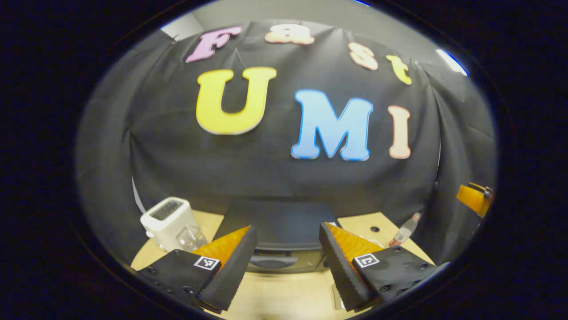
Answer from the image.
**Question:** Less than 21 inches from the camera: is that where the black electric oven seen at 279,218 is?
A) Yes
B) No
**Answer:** A) Yes

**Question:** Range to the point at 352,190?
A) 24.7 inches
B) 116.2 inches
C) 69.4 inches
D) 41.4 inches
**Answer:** A) 24.7 inches

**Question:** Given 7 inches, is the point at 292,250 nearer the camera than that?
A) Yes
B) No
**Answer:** B) No

